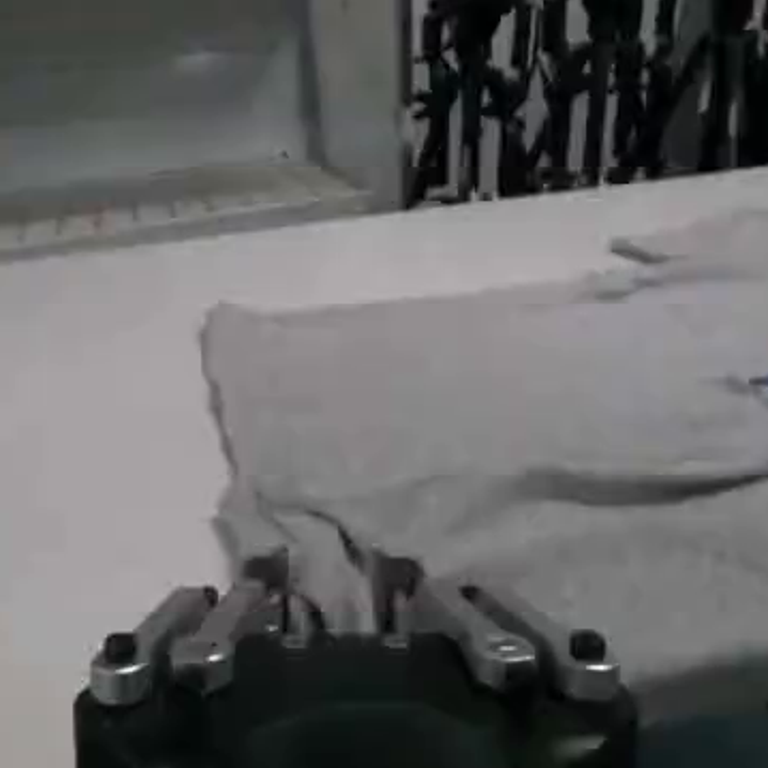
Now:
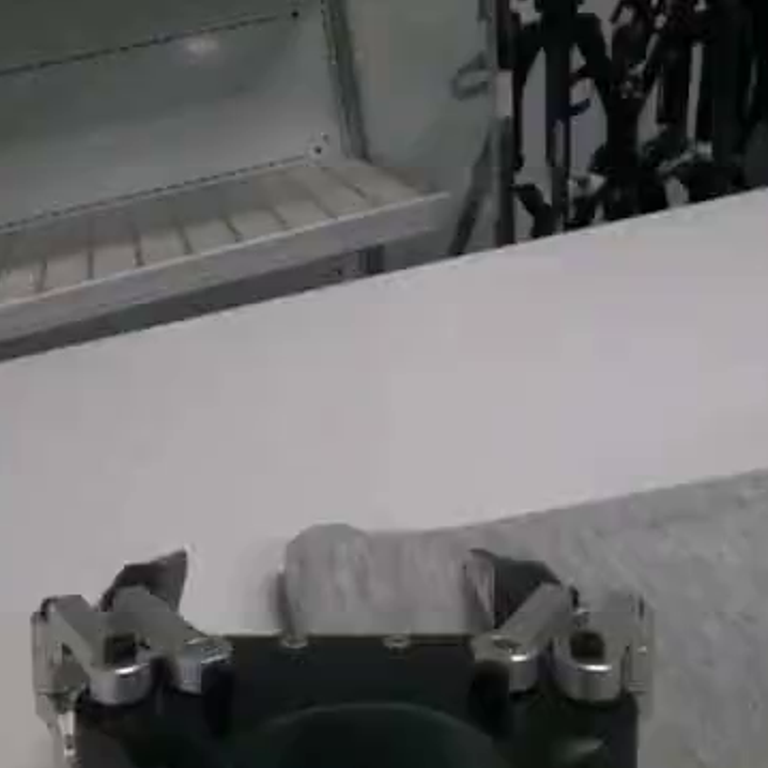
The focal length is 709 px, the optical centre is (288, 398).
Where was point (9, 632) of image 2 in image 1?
[73, 346]
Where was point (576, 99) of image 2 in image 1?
[484, 131]
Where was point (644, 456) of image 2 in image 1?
[392, 297]
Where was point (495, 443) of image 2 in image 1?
[325, 292]
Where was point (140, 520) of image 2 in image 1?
[138, 315]
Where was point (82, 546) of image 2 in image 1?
[108, 322]
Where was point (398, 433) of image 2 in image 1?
[279, 288]
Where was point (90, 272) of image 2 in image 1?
[99, 225]
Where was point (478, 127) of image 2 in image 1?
[393, 142]
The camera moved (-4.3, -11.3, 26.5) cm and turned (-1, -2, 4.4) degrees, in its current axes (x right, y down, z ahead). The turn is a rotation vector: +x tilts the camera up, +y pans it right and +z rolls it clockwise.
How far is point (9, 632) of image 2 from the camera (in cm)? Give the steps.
Match in image 1: (73, 346)
Lens distortion: small
With the camera's turn undone = (73, 346) rotated by (1, 2, -4.4) degrees = (96, 350)
Parallax in y = 350 - 632 = -282 px
Pixels from centre = 350 - 398 = -48 px
Depth = (focal length × move down - pixels from centre × move ahead) / parallax = (709 × (-11.3) - (-48) × 26.5) / (-282) = (-8011.7 - (-1272)) / (-282) = -6739.7 / (-282) = 23.9 cm
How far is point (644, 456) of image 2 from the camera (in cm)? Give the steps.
Match in image 1: (392, 297)
Lens distortion: small
With the camera's turn undone = (392, 297) rotated by (1, 2, -4.4) degrees = (409, 275)
Parallax in x = 409 - 644 = -235 px
Pixels from centre = 409 - 288 = 121 px
Depth = (focal length × move right - pixels from centre × move ahead) / parallax = (709 × (-4.3) - 121 × 26.5) / (-235) = (-3048.7 - 3206.5) / (-235) = -6255.2 / (-235) = 26.6 cm
